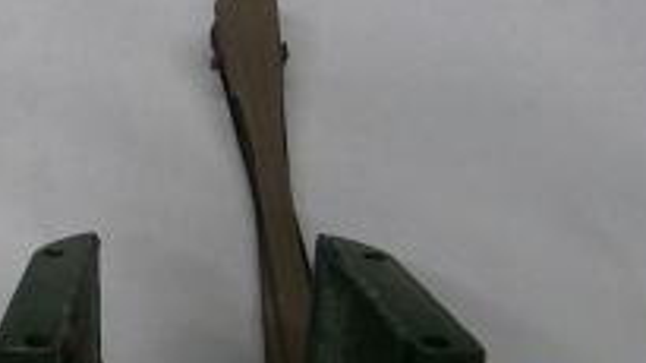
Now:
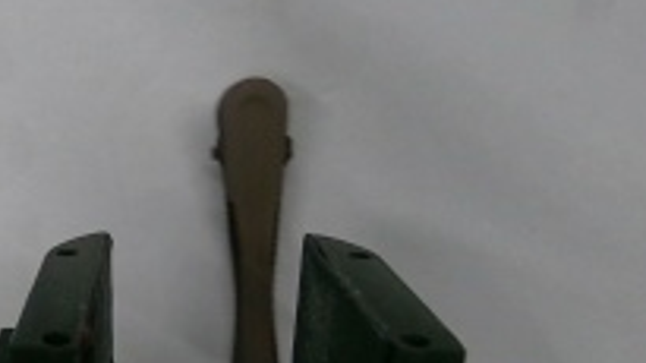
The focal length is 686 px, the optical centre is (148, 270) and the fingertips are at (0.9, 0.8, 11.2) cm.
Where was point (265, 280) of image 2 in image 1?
[279, 175]
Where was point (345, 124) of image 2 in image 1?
[333, 43]
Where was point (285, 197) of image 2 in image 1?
[287, 101]
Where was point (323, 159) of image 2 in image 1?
[318, 79]
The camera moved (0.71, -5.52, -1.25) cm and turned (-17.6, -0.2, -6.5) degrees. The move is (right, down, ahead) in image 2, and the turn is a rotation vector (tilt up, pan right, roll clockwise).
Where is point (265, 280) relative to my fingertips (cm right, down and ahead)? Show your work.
Match in image 1: (279, 175)
Lens distortion: small
With the camera's turn undone = (279, 175) rotated by (17.6, 0.2, 6.5) degrees = (317, -39)
Shift in y = -39 - 280 = -319 px
Pixels from centre = -39 - 270 = -309 px
Depth = (focal length · move down - pixels from centre · move ahead) / shift = (686 · (-5.52) - (-309) · (-1.25)) / (-319) = (-3786.72 - 386.25) / (-319) = -4172.97 / (-319) = 13.1 cm
Right of the camera = (x - centre x) · depth / focal length = (265 - 148) · 13.1 / 686 = 2.2 cm
Down from the camera = (y - centre y) · depth / focal length = (280 - 270) · 13.1 / 686 = 0.2 cm
Offset = (right, down, depth) - fingertips = (2.2, 0.2, 13.1) - (0.9, 0.8, 11.2) = (1.3, -0.6, 1.9) cm
Would the fingertips close on that exact spot? no
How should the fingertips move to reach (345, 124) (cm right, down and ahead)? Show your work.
Match in image 1: (333, 43)
Lens distortion: small
With the camera's turn undone = (333, 43) rotated by (17.6, 0.2, 6.5) degrees = (408, -198)
Shift in y = -198 - 124 = -322 px
Pixels from centre = -198 - 270 = -468 px
Depth = (focal length · move down - pixels from centre · move ahead) / shift = (686 · (-5.52) - (-468) · (-1.25)) / (-322) = (-3786.72 - 585) / (-322) = -4371.72 / (-322) = 13.6 cm
Right of the camera = (x - centre x) · depth / focal length = (345 - 148) · 13.6 / 686 = 3.9 cm
Down from the camera = (y - centre y) · depth / focal length = (124 - 270) · 13.6 / 686 = -2.9 cm
Offset = (right, down, depth) - fingertips = (3.9, -2.9, 13.6) - (0.9, 0.8, 11.2) = (3.0, -3.7, 2.4) cm
Would the fingertips close on that exact spot? no
